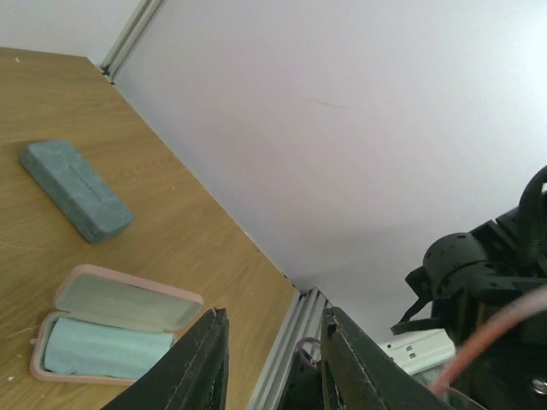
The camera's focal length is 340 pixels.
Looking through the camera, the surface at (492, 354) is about 16.0 cm away.
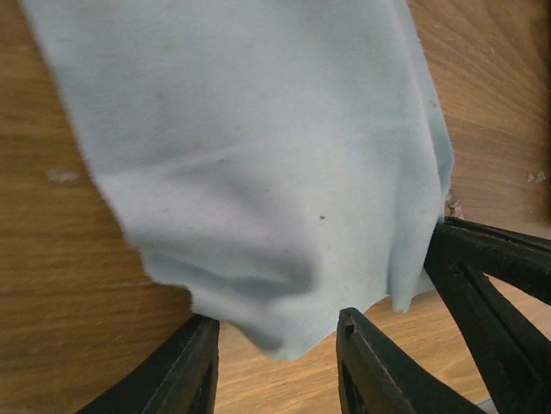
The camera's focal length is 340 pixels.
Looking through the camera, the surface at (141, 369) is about 6.3 cm away.
